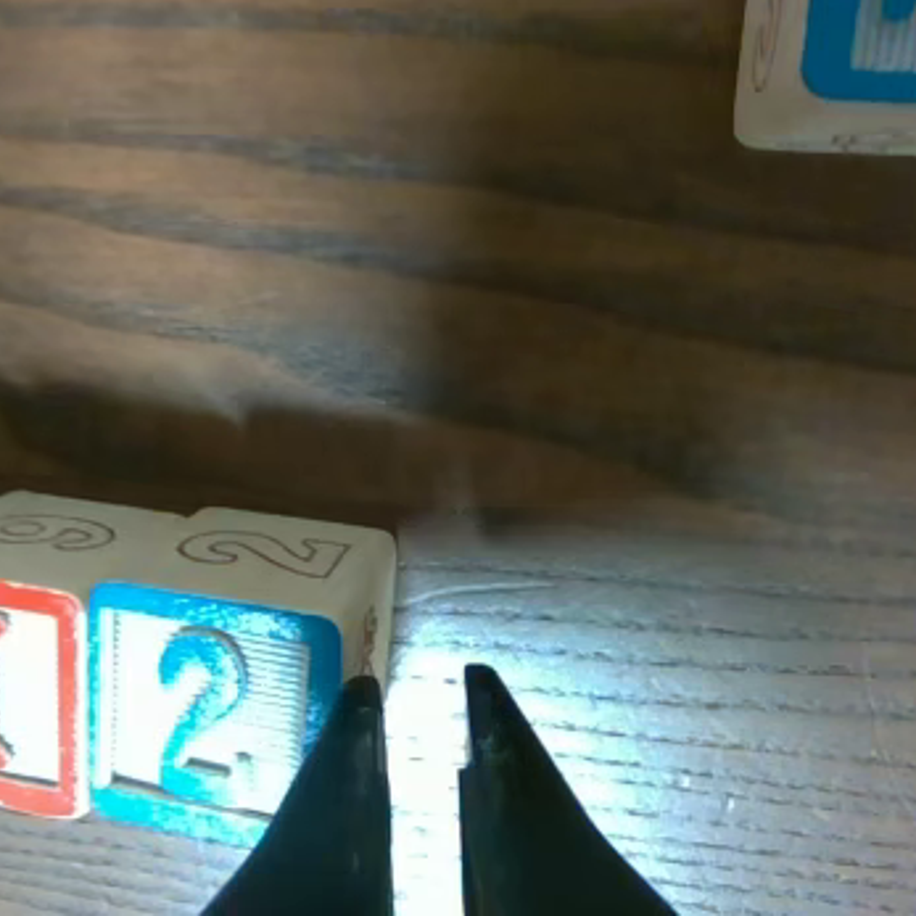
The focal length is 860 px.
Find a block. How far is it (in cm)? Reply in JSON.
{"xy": [238, 616], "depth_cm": 9.1}
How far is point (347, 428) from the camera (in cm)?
11.7
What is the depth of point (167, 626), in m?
0.09
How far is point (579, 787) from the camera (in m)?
0.12
